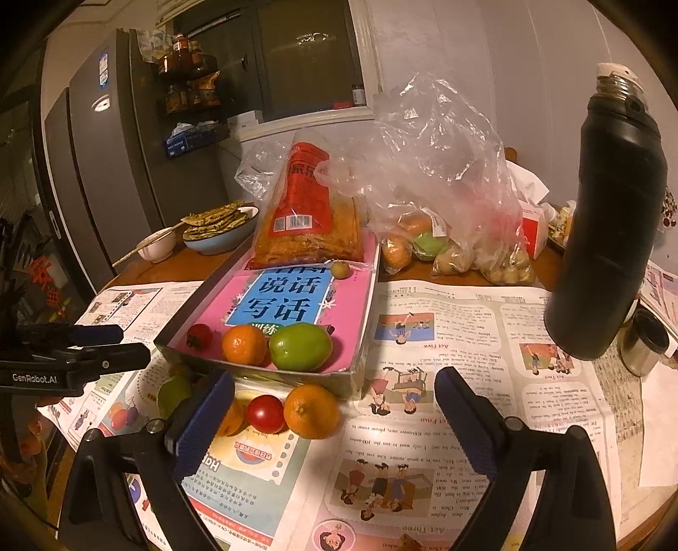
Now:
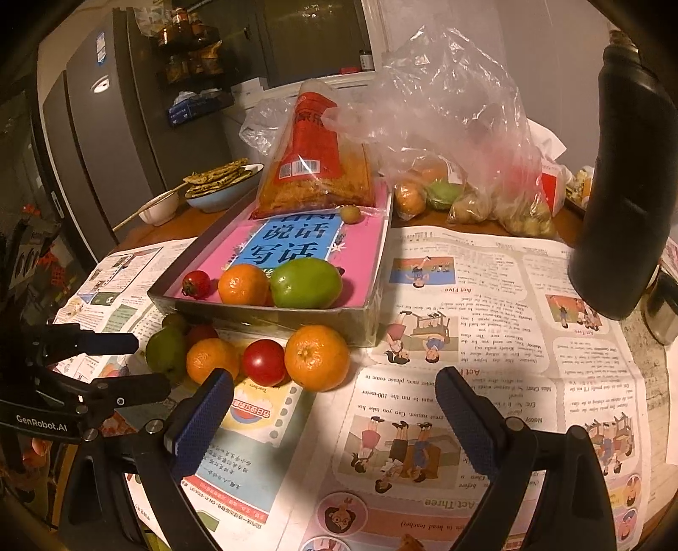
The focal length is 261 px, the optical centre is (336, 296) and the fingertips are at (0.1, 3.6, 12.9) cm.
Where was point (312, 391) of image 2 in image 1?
[307, 439]
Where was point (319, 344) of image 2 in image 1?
[313, 402]
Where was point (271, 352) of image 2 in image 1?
[272, 405]
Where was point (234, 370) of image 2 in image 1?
[239, 417]
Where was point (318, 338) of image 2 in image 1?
[312, 396]
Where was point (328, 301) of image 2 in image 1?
[320, 362]
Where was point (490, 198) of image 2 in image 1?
[472, 250]
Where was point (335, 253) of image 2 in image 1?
[326, 310]
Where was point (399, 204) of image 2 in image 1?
[386, 258]
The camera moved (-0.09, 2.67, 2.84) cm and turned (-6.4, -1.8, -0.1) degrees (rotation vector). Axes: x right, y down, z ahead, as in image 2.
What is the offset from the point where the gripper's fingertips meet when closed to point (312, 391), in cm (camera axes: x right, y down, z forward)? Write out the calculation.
In image 1: (307, 439)
Lens distortion: too large to triangulate
Estimated depth ~ 15.1 cm
Right of the camera ~ -1.5 cm
Down from the camera ~ 5.8 cm
From the fingertips = (right, down, depth) - fingertips = (-1.5, 5.8, 15.1) - (0.1, 3.6, 12.9) = (-1.6, 2.2, 2.2) cm
Is that point where the fingertips would close? no
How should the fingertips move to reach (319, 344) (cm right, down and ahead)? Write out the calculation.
In image 1: (313, 402)
Lens distortion: too large to triangulate
Estimated depth ~ 14.9 cm
Right of the camera = (x - centre x) * depth / focal length = (319 - 336) * 14.9 / 261 = -1.0 cm
Down from the camera = (y - centre y) * depth / focal length = (344 - 296) * 14.9 / 261 = 2.7 cm
From the fingertips = (right, down, depth) - fingertips = (-1.0, 2.7, 14.9) - (0.1, 3.6, 12.9) = (-1.1, -0.9, 2.0) cm
Is that point where the fingertips would close? no
